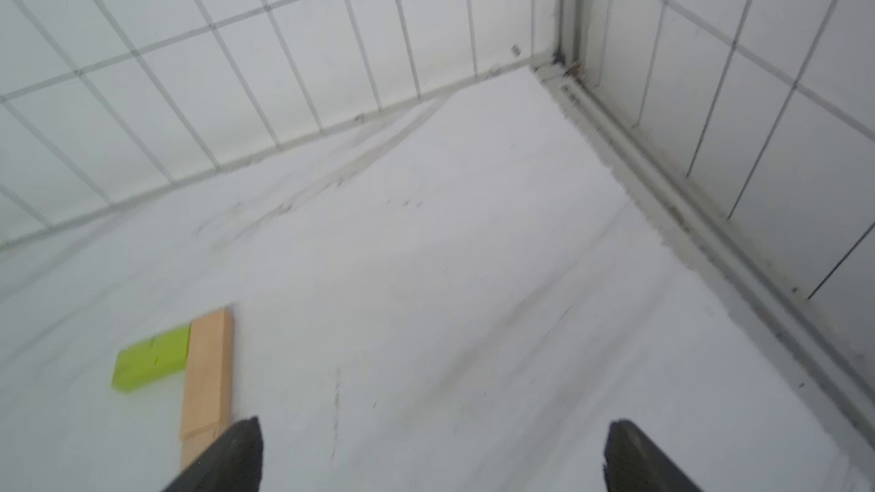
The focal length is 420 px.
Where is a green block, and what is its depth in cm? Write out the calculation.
Location: (154, 358)
Endpoints: (112, 375), (187, 344)
Size in the image = √((187 − 112)² + (375 − 344)²) = 81 px
Physical size ≈ 6.0 cm
Distance = focal length × physical size / size in the image = 420 × 6.0 / 81 = 31.1 cm
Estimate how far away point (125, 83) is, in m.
0.42
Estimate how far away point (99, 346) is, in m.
0.36
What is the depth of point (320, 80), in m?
0.47
